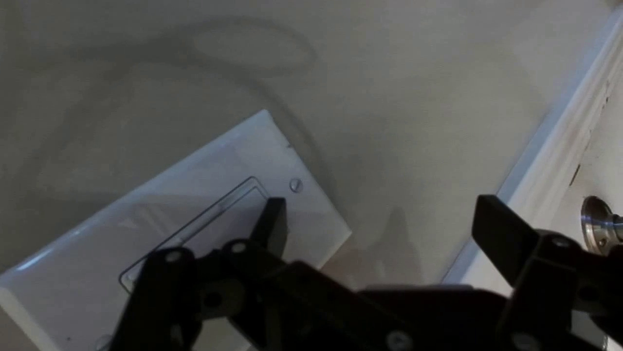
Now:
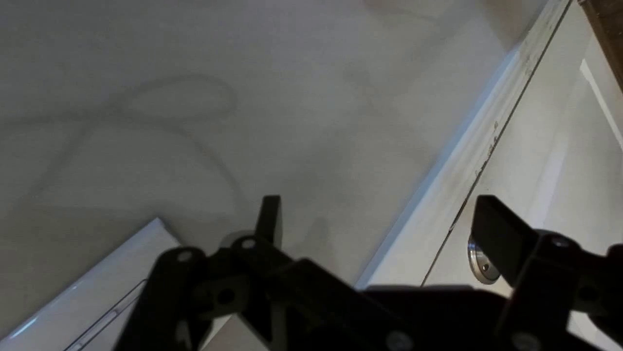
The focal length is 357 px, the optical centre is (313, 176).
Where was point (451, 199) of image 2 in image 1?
[568, 156]
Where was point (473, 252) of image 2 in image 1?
[589, 226]
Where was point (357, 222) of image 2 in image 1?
[472, 163]
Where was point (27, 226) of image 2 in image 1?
[118, 90]
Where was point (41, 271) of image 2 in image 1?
[133, 147]
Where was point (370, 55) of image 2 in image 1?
out of view
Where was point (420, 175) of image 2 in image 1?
[534, 124]
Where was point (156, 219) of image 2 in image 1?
[263, 111]
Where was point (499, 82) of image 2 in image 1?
[609, 37]
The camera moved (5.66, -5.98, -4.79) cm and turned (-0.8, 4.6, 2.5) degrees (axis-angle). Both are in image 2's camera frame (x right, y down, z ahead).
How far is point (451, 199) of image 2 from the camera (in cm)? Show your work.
In image 1: (568, 156)
Lens distortion: small
With the camera's turn undone = (568, 156) rotated by (0.8, -4.6, -2.5) degrees = (526, 142)
Shift in x = 526 − 451 = 75 px
Pixels from centre = 526 − 313 = 213 px
Depth = (focal length × move right − pixels from centre × move ahead) / shift = (357 × 5.66 − 213 × (-4.79)) / 75 = (2020.62 − (-1020.27)) / 75 = 3040.89 / 75 = 40.5 cm
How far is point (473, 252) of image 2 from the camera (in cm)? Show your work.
In image 1: (589, 226)
Lens distortion: small
With the camera's turn undone = (589, 226) rotated by (0.8, -4.6, -2.5) degrees = (547, 208)
Shift in x = 547 − 473 = 74 px
Pixels from centre = 547 − 313 = 234 px
Depth = (focal length × move right − pixels from centre × move ahead) / shift = (357 × 5.66 − 234 × (-4.79)) / 74 = (2020.62 − (-1120.86)) / 74 = 3141.48 / 74 = 42.5 cm
